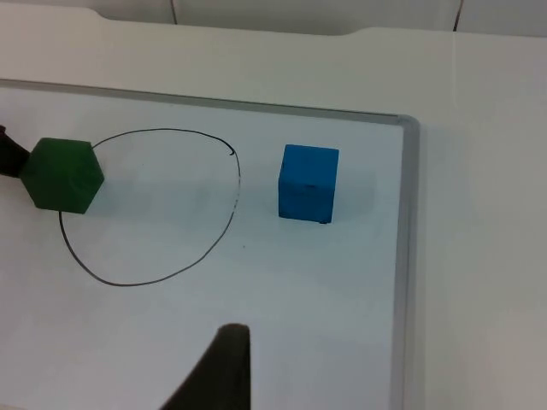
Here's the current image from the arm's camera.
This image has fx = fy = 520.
The blue cube seen at column 306, row 184 measures 0.048m across.
